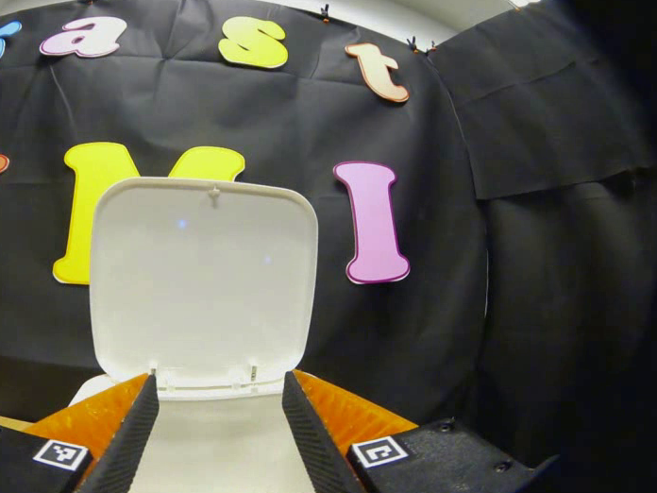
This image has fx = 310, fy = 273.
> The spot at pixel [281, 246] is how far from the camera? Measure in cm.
Somewhere near 24.8 centimeters.
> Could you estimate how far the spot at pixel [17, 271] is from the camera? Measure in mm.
It's 293 millimeters away.
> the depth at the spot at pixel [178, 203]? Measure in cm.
It's about 20.3 centimeters away.
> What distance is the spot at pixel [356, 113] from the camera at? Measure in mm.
725 millimeters.
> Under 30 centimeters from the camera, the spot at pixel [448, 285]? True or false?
False.
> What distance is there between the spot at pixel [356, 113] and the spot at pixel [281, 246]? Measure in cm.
That's roughly 62.7 centimeters.
